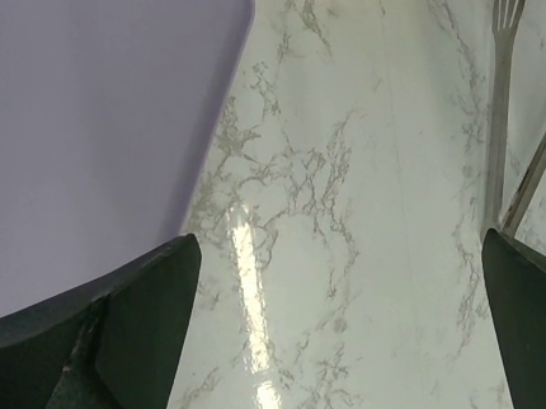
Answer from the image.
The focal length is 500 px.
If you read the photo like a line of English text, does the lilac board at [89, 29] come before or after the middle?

before

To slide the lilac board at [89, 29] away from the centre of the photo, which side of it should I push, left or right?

right

